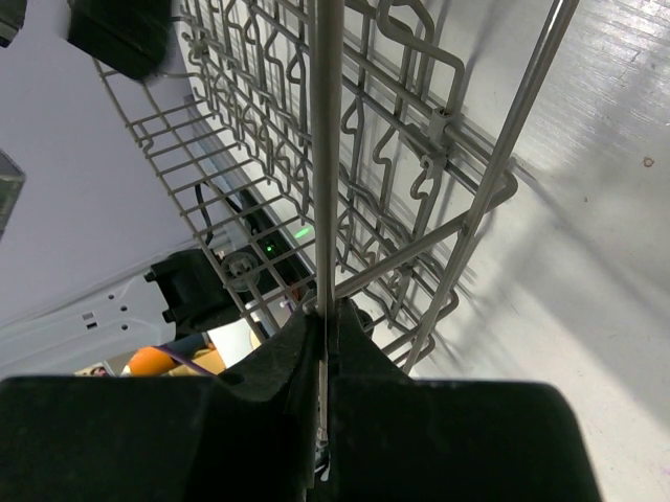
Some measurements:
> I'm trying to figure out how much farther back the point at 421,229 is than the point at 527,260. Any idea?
5.1 cm.
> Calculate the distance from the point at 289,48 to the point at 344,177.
8.7 cm.
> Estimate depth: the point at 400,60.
17.8 cm.
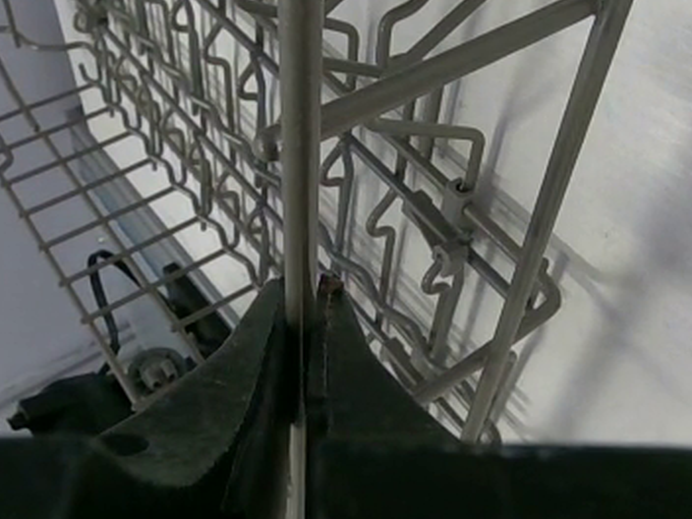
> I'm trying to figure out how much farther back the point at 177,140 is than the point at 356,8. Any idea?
19.8 cm.
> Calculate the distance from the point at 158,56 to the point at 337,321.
31.0 cm.
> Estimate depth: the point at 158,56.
39.0 cm.
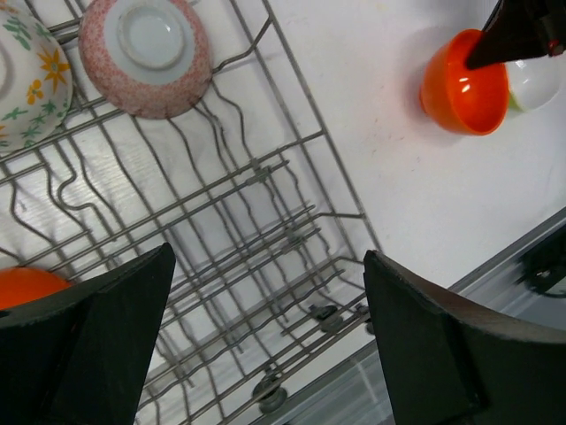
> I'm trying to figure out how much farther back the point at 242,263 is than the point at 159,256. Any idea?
23.6 cm.
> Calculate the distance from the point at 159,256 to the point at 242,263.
23.9 cm.
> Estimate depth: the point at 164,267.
13.9 cm.
